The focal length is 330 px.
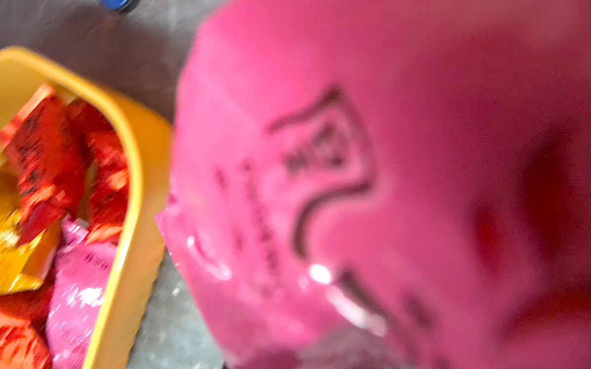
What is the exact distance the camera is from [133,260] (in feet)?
0.63

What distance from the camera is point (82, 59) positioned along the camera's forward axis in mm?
254

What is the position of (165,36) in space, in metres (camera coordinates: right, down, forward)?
(-0.096, -0.101, 0.229)

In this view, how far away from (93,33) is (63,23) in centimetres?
3.8

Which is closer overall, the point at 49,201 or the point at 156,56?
the point at 49,201

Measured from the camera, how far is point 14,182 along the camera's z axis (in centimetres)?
24.2

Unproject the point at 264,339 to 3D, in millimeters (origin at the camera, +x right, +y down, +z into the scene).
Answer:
(-6, 26, 62)

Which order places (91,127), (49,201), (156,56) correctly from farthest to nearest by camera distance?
(156,56), (91,127), (49,201)

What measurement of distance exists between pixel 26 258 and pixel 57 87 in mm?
113

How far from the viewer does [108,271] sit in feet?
0.71

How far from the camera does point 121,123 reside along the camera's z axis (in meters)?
0.17

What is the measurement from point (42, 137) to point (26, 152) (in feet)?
0.04

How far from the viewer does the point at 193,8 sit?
0.22m

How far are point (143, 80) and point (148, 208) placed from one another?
107 mm

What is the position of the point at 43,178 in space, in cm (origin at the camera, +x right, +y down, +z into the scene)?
(-14.2, -0.3, 16.9)

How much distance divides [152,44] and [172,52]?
2.0 centimetres

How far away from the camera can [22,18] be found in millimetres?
270

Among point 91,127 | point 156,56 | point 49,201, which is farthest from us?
point 156,56

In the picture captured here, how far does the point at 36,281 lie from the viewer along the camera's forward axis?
21.0 cm

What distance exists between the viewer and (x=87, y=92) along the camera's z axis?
17.2cm
